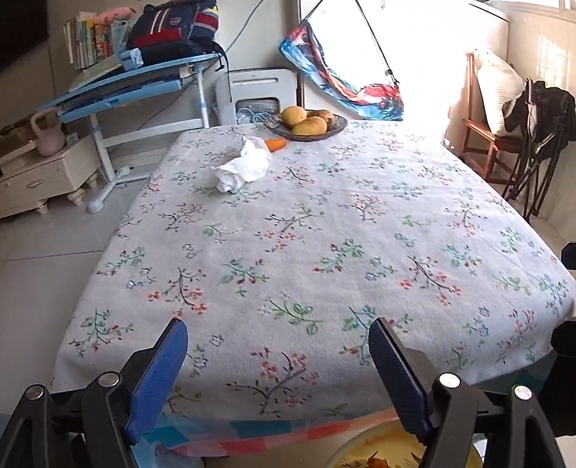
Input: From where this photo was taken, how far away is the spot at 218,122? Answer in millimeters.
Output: Roughly 1220 mm from the viewpoint.
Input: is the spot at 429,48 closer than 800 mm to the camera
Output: No.
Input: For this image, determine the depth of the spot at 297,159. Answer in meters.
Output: Depth: 0.403 m.
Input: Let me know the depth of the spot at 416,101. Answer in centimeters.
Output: Maybe 119.3 cm.
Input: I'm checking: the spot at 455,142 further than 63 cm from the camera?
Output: Yes.
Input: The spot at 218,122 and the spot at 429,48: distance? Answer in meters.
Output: Estimated: 1.087 m.
